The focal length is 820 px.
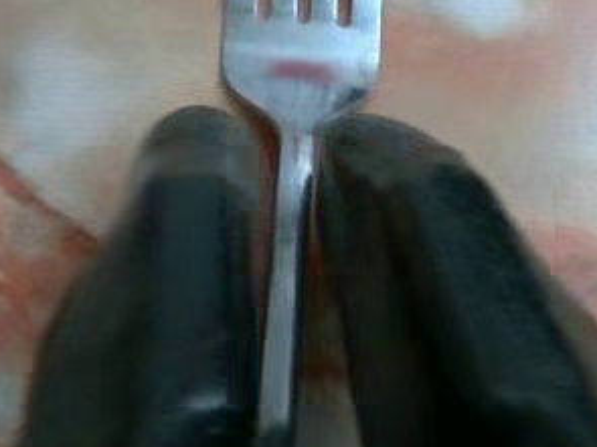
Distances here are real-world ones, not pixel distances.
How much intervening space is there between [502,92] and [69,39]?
6.5 cm

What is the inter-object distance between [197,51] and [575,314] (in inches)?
2.86

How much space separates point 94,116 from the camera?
0.371ft

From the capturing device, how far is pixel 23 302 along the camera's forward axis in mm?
102

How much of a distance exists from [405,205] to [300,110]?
5.1 centimetres

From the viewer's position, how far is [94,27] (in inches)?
4.75

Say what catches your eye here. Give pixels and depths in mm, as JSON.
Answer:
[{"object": "silver fork", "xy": [304, 49], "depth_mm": 125}]

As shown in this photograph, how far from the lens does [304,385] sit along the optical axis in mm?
103

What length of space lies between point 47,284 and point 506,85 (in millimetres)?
72

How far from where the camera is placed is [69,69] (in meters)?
0.117

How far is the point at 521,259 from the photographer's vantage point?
6.9cm

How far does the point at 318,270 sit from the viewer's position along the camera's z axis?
11.2cm

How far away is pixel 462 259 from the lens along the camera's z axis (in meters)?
0.068

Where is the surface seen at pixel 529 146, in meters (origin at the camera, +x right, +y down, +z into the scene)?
(0.032, -0.011, 0.120)

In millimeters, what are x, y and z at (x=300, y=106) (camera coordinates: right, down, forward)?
(0, -18, 122)
